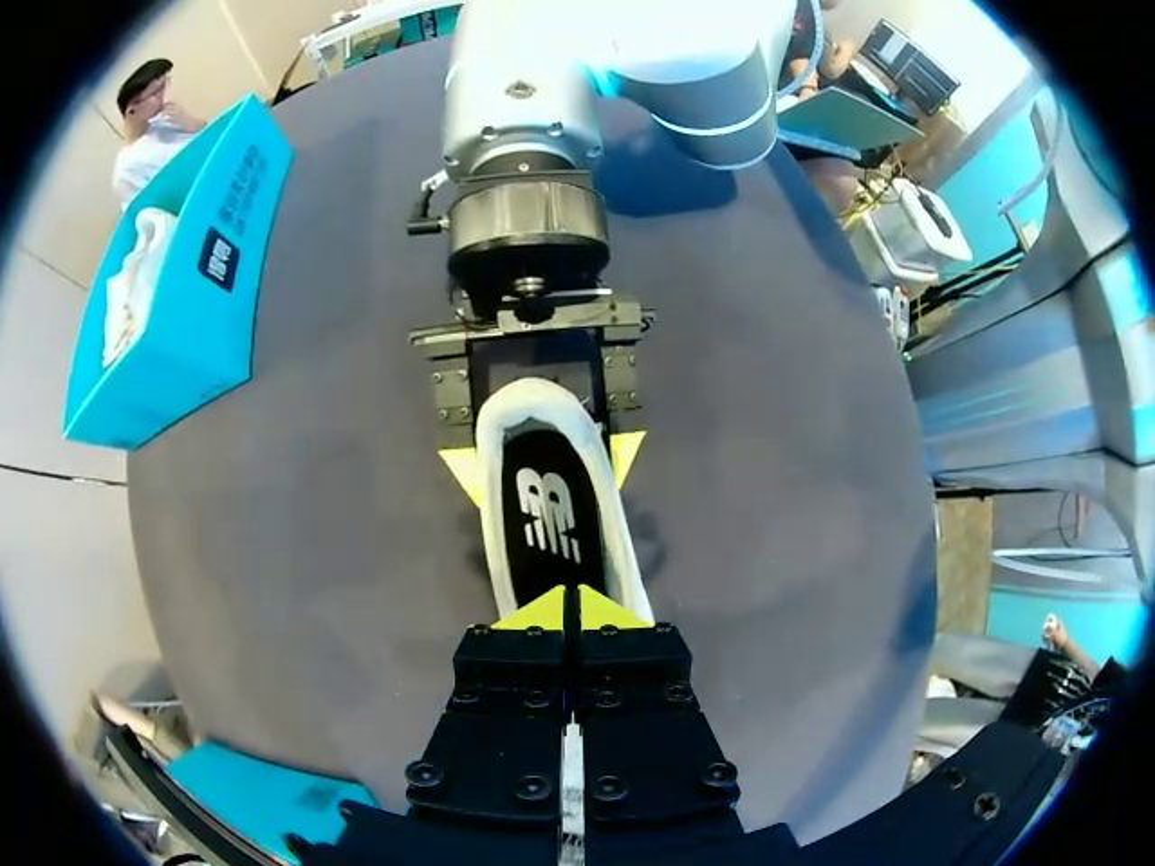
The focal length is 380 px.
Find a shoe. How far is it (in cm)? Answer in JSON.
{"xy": [554, 527], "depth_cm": 21.7}
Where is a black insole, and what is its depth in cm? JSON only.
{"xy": [547, 491], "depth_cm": 21.8}
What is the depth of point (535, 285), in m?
0.147
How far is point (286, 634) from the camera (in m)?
0.233
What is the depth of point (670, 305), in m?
0.284
